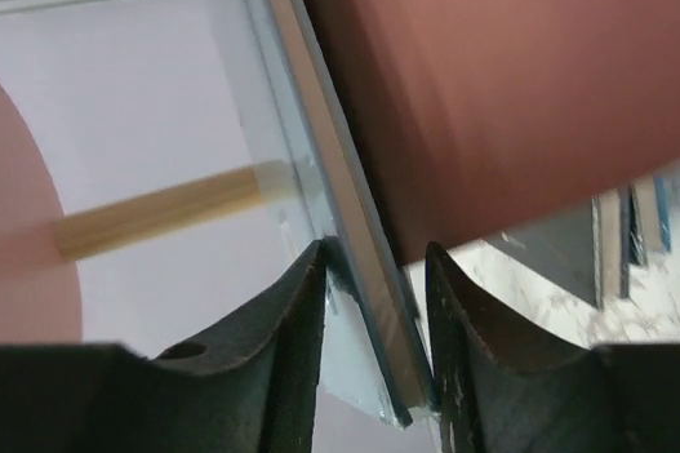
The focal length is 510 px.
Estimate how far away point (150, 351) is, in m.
0.740
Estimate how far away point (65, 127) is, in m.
0.668
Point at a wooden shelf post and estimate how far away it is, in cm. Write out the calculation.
Position in the image: (152, 211)
Edges: (168, 187), (180, 228)
Size in the image = sqrt((180 - 168)^2 + (228 - 187)^2) = 43 px
True size ≈ 2.8 cm
Distance from the camera = focal length * true size / size in the image = 510 * 2.8 / 43 = 33.2 cm
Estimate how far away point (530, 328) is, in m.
0.085
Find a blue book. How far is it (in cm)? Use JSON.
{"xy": [320, 165], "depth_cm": 13.0}
